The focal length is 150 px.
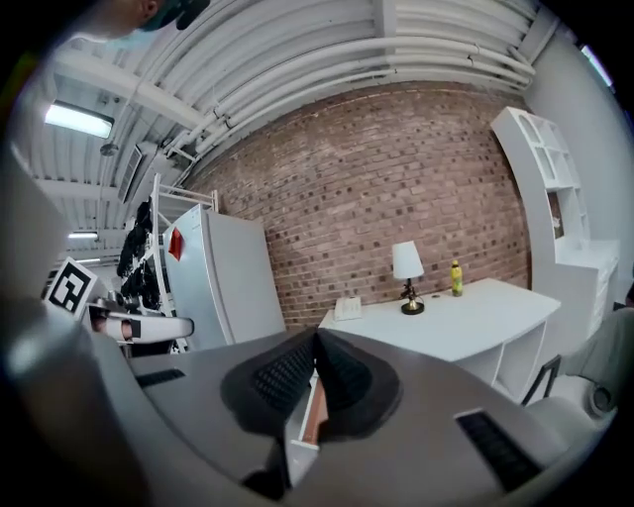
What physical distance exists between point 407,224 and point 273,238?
0.986 meters

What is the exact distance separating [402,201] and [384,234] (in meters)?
0.256

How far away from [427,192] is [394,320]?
84.8 centimetres

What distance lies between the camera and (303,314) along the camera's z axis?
1119mm

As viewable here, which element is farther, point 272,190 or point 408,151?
point 272,190

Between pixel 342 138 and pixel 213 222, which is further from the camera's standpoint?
pixel 342 138

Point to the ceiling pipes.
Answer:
[297, 62]

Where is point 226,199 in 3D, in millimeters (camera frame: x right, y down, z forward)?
(-927, -552, 1298)

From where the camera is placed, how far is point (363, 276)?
0.985m

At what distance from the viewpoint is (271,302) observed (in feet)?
3.339

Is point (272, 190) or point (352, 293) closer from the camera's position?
point (352, 293)

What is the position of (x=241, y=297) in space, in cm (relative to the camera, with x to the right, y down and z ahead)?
(-43.4, 24.0, 75.7)

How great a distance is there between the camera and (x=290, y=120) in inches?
42.55

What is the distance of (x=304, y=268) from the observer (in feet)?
3.605

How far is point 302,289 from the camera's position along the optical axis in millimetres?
1111

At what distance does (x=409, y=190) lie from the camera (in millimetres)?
870

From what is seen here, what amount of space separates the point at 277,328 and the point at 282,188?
3.535 ft

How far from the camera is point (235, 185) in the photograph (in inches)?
49.67

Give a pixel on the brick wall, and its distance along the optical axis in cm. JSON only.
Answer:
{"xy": [396, 197], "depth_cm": 89.7}
